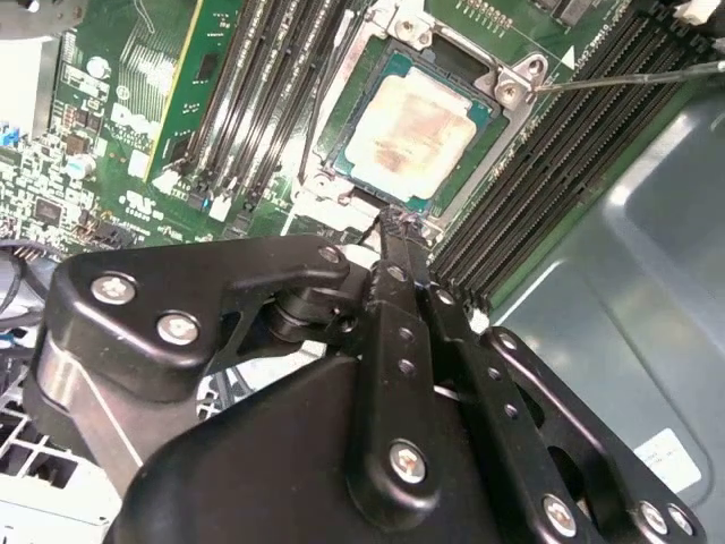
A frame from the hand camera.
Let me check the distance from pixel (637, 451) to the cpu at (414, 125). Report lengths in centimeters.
13.8 centimeters
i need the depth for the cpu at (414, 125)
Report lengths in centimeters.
17.8 centimeters
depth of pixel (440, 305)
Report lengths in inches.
4.9 inches
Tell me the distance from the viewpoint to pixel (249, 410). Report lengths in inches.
2.6 inches
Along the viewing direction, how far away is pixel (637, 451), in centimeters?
14.2 centimeters
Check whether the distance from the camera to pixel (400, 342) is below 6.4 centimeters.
No
